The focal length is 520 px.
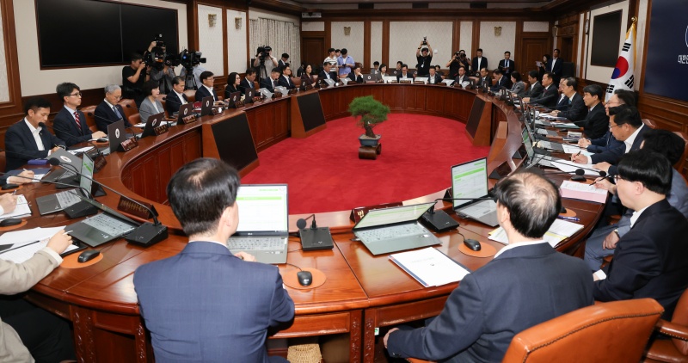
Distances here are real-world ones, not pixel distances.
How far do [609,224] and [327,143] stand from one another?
16.8 ft

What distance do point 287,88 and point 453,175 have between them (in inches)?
279

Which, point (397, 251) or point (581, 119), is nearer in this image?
point (397, 251)

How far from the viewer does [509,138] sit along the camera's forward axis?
4.98 meters

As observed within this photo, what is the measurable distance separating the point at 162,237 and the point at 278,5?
1160 centimetres

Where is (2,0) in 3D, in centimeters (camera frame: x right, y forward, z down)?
(-366, 553, -194)

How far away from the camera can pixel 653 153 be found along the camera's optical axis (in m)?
2.20

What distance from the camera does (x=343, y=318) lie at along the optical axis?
1921 millimetres

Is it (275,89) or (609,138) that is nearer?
(609,138)

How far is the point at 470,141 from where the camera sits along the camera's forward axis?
27.6 feet

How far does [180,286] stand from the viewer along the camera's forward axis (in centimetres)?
138

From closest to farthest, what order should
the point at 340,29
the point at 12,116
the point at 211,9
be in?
the point at 12,116 → the point at 211,9 → the point at 340,29

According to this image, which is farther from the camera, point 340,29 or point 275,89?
point 340,29

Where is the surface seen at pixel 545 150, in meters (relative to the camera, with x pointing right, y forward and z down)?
(1.64, 4.19, -0.25)

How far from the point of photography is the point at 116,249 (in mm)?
2352

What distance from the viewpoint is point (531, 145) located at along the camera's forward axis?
3.98m

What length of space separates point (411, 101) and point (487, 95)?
267 cm

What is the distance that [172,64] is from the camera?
8.49 m

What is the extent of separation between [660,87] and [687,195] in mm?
4985

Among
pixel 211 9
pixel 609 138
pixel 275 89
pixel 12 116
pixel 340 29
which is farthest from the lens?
pixel 340 29

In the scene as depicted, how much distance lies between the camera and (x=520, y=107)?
691 cm

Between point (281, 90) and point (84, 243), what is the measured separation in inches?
259

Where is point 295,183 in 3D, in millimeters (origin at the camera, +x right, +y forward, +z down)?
(-557, 5922, 25)
